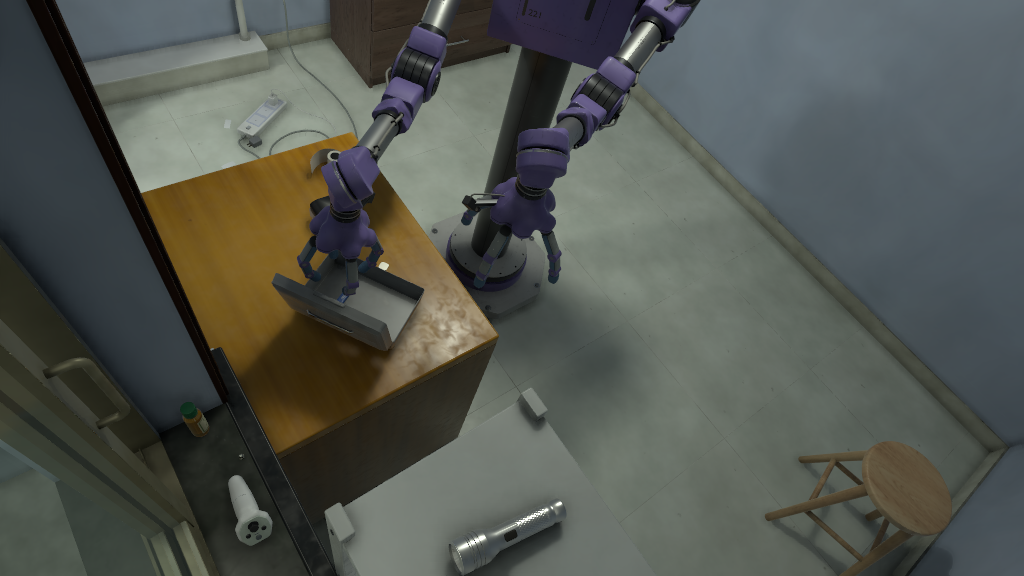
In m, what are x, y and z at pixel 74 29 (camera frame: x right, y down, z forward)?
(-1.766, -1.044, 2.397)

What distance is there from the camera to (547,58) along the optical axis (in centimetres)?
161.1

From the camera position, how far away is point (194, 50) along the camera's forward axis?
2.691 meters

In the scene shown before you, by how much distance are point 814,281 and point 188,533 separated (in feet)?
9.257

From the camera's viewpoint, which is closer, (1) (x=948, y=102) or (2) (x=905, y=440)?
(1) (x=948, y=102)

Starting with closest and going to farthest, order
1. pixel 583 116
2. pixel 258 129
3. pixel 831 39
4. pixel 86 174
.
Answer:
pixel 86 174 < pixel 583 116 < pixel 831 39 < pixel 258 129

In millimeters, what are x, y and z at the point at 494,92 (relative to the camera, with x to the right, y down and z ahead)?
(-93, -1042, 3164)

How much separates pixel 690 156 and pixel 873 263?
1.052m

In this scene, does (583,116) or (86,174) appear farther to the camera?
(583,116)

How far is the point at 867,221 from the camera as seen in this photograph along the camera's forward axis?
261.1 cm

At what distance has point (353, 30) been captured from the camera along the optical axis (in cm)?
285.6

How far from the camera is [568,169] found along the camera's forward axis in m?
2.965

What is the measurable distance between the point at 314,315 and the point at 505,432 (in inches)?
22.67

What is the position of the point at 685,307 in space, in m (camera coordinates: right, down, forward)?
(0.773, 0.087, 2.645)

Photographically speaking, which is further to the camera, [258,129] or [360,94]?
[360,94]

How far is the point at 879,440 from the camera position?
97.69 inches

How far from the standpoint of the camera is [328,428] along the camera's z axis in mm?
1278

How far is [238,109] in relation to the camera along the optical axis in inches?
106.82

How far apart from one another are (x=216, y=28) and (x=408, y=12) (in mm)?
888

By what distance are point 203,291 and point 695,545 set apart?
5.798ft

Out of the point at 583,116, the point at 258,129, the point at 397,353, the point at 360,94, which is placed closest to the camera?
the point at 583,116

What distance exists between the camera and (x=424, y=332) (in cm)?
144.3

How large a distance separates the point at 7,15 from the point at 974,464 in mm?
3274
